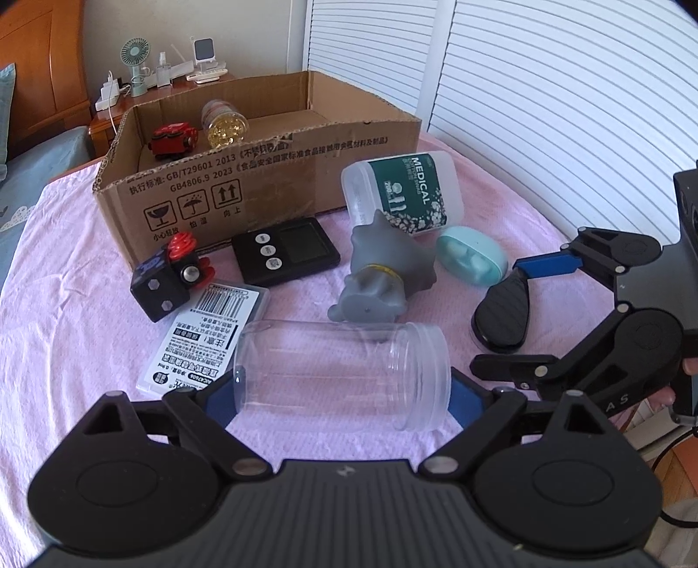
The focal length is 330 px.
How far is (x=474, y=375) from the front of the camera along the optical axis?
0.594 ft

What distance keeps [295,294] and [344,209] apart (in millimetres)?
102

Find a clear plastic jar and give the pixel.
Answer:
[343, 372]

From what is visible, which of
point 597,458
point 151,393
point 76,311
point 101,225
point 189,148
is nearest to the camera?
point 597,458

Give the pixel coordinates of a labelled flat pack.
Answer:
(201,337)

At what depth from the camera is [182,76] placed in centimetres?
84.8

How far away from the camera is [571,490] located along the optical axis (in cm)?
4.3

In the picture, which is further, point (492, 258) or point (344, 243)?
point (344, 243)

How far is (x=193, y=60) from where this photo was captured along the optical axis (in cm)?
86.5

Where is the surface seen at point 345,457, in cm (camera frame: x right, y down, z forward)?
(0.0, 8.2, 14.8)

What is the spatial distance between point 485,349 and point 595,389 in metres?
0.09

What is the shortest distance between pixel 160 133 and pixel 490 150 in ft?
1.82

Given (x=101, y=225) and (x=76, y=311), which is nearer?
(x=76, y=311)

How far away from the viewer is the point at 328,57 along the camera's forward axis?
0.95m

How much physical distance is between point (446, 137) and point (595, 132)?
343mm

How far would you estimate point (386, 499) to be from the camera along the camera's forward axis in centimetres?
5.0

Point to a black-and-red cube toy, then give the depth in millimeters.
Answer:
(170, 278), 170 millimeters

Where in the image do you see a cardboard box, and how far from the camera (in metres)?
(262, 175), 0.210 metres

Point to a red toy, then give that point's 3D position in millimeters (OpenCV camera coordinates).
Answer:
(172, 138), at (-184, -165, 284)

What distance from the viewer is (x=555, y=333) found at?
0.686 ft

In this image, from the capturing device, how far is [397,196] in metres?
0.22

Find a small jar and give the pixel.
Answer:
(225, 122)

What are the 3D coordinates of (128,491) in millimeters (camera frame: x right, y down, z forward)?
(-41, 38, 43)
